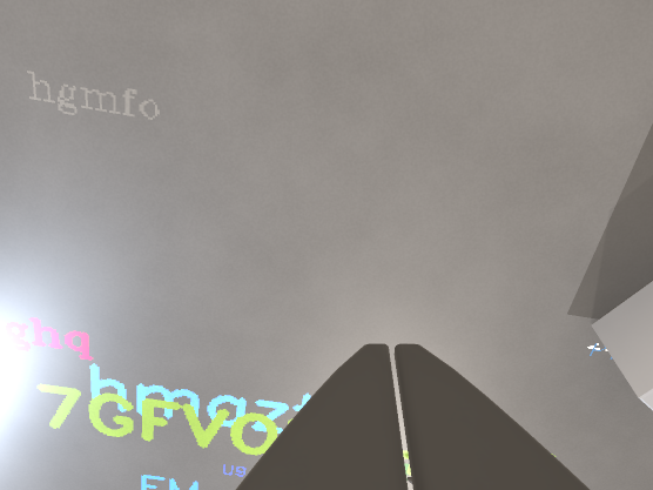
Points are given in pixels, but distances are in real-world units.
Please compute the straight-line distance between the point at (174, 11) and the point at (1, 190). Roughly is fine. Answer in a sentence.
The 3D distance between the point at (174, 11) and the point at (1, 190) comes to 7 cm.
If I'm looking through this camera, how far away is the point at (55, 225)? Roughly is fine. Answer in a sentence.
From where the picture was taken, the point at (55, 225) is about 17 cm away.
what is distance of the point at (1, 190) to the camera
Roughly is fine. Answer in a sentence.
From the viewpoint of this photo, the point at (1, 190) is 16 cm away.
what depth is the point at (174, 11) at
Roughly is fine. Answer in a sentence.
In this image, the depth of the point at (174, 11) is roughly 14 cm.
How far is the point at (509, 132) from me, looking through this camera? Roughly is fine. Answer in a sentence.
Along the camera's viewing axis, the point at (509, 132) is 15 cm out.
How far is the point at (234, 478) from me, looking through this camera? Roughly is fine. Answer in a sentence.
From the lens, the point at (234, 478) is about 22 cm away.
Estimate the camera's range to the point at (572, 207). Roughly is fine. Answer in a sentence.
The depth of the point at (572, 207) is 16 cm.
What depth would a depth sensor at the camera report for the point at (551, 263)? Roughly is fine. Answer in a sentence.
In this image, the depth of the point at (551, 263) is roughly 17 cm.
